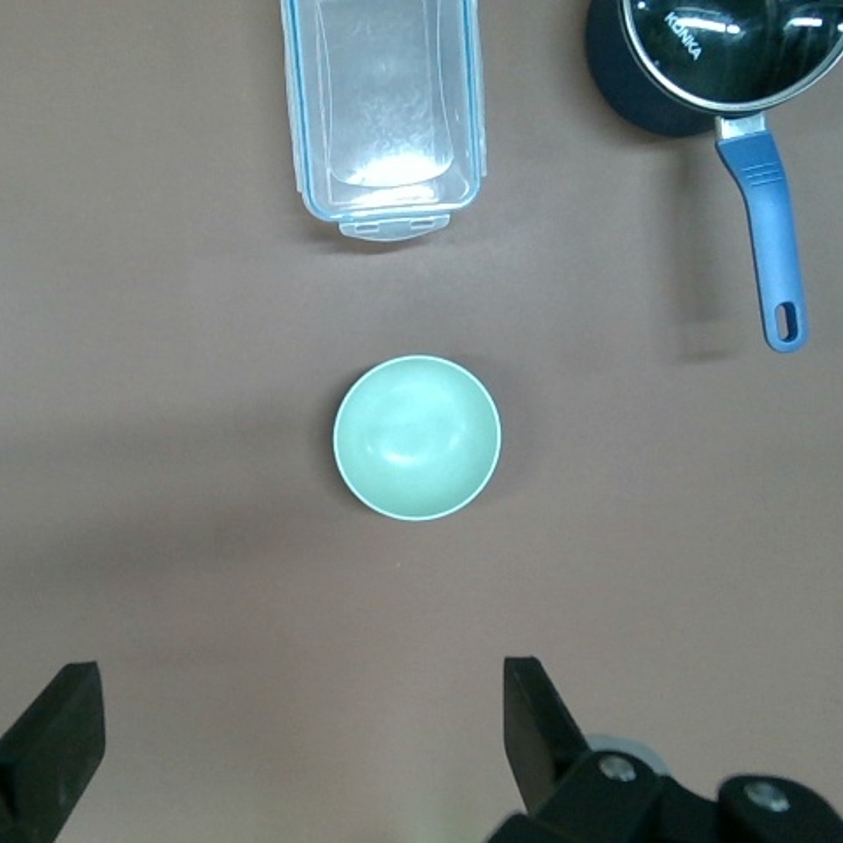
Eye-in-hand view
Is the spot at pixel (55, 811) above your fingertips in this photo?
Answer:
No.
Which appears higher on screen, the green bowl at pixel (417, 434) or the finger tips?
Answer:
The green bowl at pixel (417, 434) is higher in the image.
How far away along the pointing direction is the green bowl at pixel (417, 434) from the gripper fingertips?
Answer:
Around 43.3 centimetres to go.
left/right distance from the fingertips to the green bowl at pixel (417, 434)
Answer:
Should be 7.4 centimetres right.
